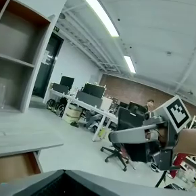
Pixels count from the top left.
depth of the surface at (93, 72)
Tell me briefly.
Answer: Close to 17.6 ft.
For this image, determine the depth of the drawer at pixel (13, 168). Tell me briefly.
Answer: It's 0.7 ft away.
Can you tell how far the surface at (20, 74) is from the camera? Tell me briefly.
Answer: 1.7 ft or so.
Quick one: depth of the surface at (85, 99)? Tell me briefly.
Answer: About 9.1 ft.
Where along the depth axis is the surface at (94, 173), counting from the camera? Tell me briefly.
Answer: Looks like 4.1 ft.
